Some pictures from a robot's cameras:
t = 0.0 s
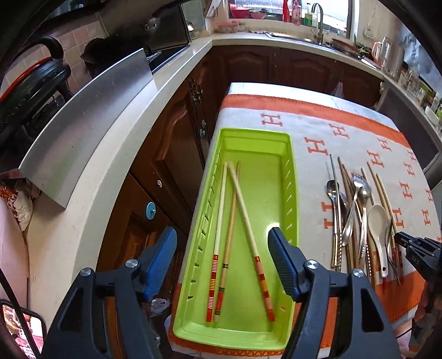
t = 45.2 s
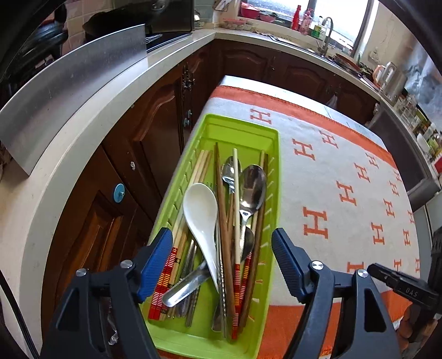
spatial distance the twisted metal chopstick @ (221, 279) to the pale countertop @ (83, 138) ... 0.217 m
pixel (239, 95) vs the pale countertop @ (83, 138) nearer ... the pale countertop @ (83, 138)
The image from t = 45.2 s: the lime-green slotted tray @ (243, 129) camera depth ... 0.255 m
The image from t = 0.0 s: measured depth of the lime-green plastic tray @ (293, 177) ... 0.215 m
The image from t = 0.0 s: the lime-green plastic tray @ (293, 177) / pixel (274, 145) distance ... 0.083 m
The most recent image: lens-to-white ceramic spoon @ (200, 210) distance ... 0.185 m
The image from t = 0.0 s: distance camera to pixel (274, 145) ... 0.275 m
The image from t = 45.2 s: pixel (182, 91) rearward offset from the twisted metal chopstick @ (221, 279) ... 0.334 m
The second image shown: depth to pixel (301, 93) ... 0.799 m
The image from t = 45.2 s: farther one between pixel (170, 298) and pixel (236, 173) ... pixel (236, 173)
